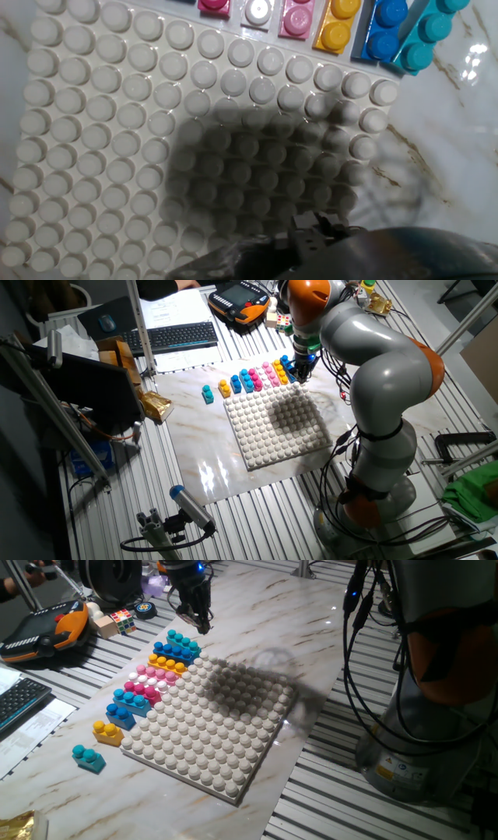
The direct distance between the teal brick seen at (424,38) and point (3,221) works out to 20.4 inches.
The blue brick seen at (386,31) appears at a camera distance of 13.9 inches.
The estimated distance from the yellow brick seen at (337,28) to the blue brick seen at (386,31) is 1.9 inches.
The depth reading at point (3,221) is 16.7 inches.
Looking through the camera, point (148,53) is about 13.9 inches away.
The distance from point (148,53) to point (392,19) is 9.5 inches.
